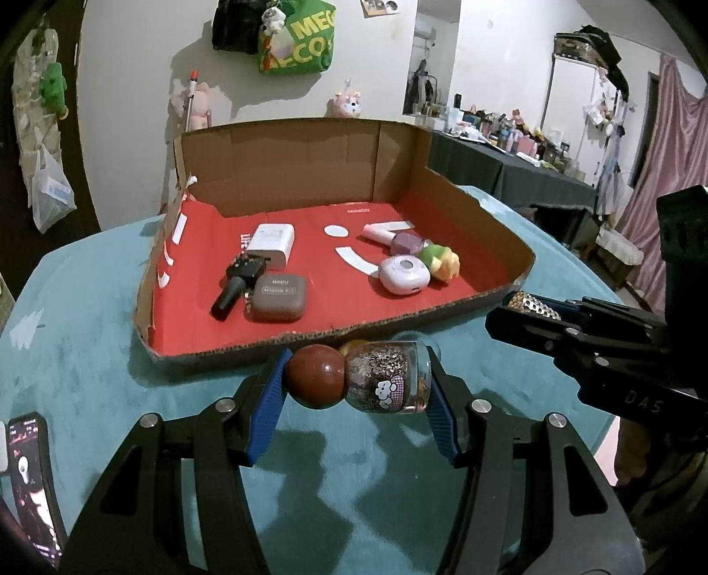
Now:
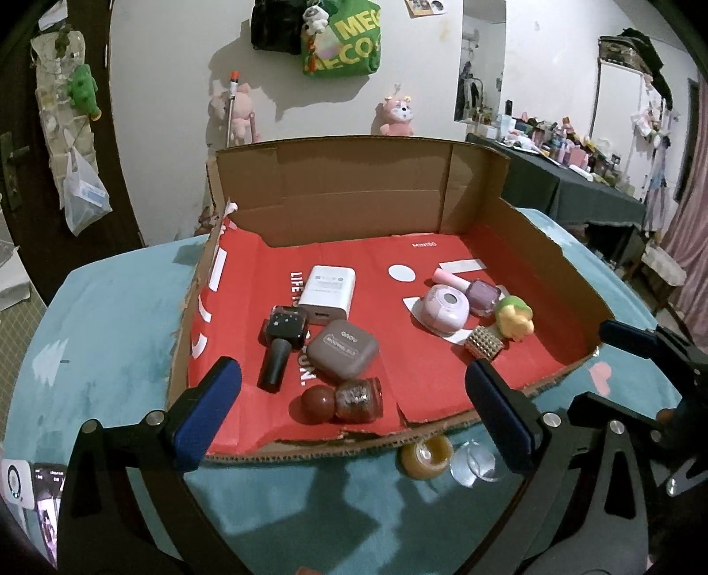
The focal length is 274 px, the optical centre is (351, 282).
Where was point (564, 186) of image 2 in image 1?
[507, 170]
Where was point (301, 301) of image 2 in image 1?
[248, 248]
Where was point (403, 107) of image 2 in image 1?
[352, 102]
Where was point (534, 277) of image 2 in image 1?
[458, 230]
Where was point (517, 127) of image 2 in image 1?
[464, 119]
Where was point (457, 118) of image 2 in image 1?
[406, 112]
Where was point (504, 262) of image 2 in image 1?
[430, 221]
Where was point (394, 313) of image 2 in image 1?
[326, 258]
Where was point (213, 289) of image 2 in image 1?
[176, 242]
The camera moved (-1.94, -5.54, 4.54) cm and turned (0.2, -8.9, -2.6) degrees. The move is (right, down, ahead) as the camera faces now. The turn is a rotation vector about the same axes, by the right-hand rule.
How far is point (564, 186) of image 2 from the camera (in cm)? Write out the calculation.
In image 1: (507, 170)
Lens distortion: too large to triangulate
Estimated depth ≈ 74.4 cm
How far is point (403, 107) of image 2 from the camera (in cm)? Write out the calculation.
In image 1: (352, 102)
Lens distortion: too large to triangulate
Estimated depth ≈ 103.2 cm
